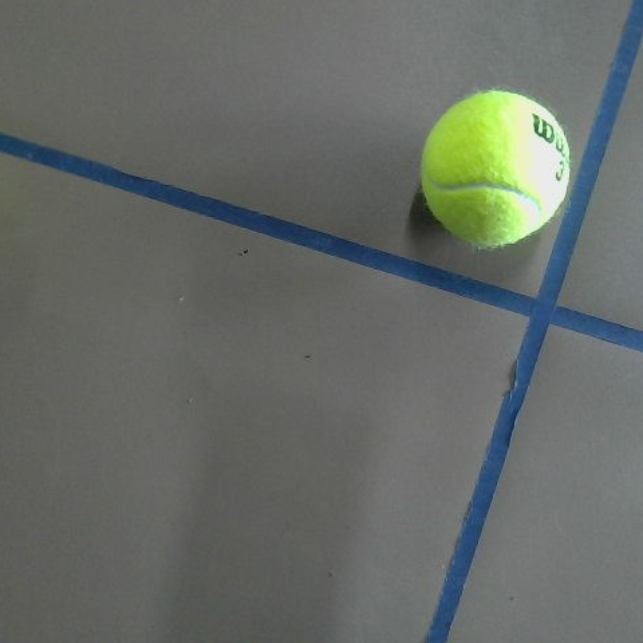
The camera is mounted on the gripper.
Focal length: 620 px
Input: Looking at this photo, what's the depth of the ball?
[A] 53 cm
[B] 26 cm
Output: B
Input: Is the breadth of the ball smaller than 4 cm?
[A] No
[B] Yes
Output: A
